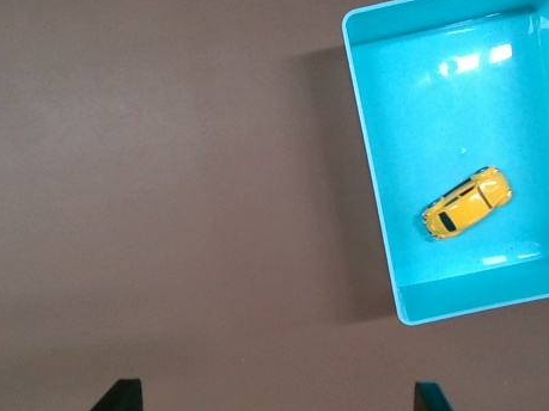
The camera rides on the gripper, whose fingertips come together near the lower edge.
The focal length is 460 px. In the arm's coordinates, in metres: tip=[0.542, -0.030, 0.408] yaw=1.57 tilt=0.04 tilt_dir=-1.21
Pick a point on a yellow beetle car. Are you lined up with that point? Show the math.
Yellow beetle car: pixel (482, 192)
Spot straight below the gripper: (313, 228)
Gap right in the image ≈ 0.197 m
Gap up in the image ≈ 0.044 m
Image right, in the arm's axes = (cos(yaw), sin(yaw)) = (cos(1.57), sin(1.57)) = (0.001, 1.000)
Image up, in the arm's axes = (-sin(yaw), cos(yaw)) = (-1.000, 0.001)
Move = gap right · image right + gap up · image up = 0.197 · (0.001, 1.000) + 0.044 · (-1.000, 0.001) = (-0.044, 0.197) m
New position = tip + move = (0.542, -0.030) + (-0.044, 0.197) = (0.498, 0.167) m
Length of the move = √((-0.044)² + 0.197²) = 0.202 m
Lined up (within 0.02 m)? 0.202 ≥ 0.02, so no
